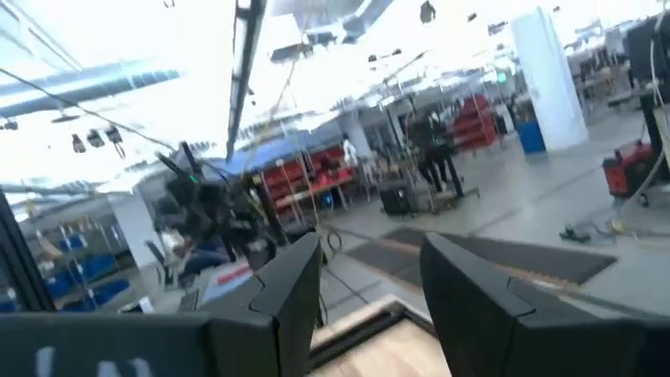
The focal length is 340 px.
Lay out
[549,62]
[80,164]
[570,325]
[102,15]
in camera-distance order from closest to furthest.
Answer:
[570,325]
[102,15]
[80,164]
[549,62]

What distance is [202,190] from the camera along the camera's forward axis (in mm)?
704

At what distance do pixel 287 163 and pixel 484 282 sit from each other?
5.796m

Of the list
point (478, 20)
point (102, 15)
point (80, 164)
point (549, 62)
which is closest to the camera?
point (102, 15)

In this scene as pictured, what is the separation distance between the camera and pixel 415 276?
3.590m

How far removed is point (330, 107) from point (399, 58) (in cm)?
145.5

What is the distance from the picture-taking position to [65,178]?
465.2 centimetres

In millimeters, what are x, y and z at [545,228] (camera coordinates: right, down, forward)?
(2202, 367, 3580)

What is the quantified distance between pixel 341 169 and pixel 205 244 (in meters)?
5.389

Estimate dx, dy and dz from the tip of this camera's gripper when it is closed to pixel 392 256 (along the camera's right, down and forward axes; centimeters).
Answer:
(68.9, 79.8, 437.4)

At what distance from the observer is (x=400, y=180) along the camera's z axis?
6.082 m

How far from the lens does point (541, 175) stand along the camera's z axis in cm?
531.3

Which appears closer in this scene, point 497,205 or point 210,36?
point 210,36

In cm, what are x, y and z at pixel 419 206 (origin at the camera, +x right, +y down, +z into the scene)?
(144.5, 22.6, 611.6)

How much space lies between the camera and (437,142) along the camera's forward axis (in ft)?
19.011

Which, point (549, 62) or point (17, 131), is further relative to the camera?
point (549, 62)

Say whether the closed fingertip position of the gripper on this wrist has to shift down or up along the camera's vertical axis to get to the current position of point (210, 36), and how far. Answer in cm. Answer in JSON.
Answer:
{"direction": "up", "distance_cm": 178.8}

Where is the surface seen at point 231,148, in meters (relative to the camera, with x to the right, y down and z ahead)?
(-1.733, -0.744, 5.468)

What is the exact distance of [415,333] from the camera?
0.855 meters

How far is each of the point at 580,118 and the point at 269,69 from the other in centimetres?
508.3

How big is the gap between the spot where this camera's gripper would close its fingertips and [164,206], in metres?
0.626

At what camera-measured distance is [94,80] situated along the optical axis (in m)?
3.706

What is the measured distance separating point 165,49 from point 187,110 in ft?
3.943

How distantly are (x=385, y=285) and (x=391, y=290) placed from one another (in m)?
0.176

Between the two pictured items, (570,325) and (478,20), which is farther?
(478,20)

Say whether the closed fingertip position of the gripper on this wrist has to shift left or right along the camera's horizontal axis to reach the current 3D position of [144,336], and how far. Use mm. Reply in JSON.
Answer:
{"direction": "left", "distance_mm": 31}

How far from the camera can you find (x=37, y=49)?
3.185 m
